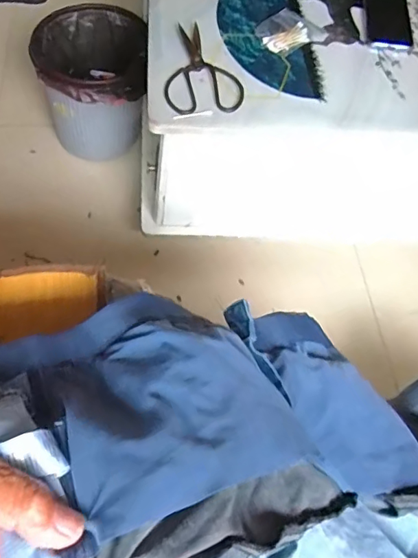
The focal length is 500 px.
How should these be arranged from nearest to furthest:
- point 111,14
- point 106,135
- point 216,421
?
point 216,421, point 111,14, point 106,135

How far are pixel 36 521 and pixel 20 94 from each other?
110.2 cm

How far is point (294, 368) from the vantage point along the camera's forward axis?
540mm

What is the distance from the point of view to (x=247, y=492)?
351mm

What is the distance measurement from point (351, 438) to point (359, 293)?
0.557m

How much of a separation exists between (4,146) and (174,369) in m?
0.921

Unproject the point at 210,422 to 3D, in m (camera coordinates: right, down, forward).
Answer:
(-0.001, 0.093, 0.354)

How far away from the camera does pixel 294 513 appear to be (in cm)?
35.7

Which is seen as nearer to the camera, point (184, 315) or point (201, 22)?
point (184, 315)

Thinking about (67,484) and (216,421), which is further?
(216,421)

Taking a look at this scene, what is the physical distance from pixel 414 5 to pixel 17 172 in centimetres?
87.4

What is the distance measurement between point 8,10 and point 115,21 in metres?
0.733

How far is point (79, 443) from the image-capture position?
1.062 ft

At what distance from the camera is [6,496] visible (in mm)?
278

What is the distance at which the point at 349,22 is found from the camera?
2.802 feet

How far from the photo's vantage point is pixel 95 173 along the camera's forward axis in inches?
42.61

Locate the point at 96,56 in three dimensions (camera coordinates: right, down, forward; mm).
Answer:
(-257, -510, 1068)

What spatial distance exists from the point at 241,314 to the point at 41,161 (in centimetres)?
78.1

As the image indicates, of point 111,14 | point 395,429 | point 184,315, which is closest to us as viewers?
point 184,315

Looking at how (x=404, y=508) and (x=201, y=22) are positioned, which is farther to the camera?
(x=201, y=22)

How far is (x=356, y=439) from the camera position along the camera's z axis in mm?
532

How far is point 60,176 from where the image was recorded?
1086 mm

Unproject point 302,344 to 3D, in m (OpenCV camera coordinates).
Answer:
(0.097, 0.066, 0.565)
